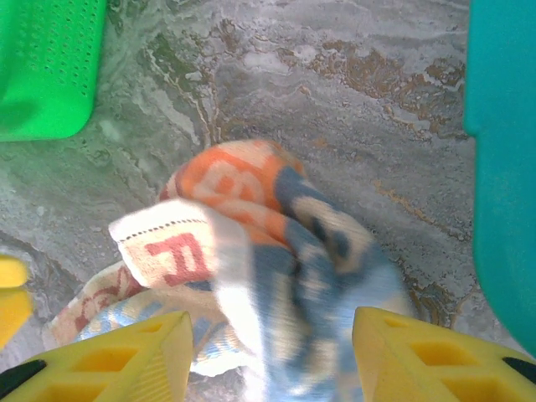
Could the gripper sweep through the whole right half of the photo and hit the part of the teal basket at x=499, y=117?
yes
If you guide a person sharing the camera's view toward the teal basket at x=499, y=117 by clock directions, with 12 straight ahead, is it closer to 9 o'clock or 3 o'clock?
3 o'clock
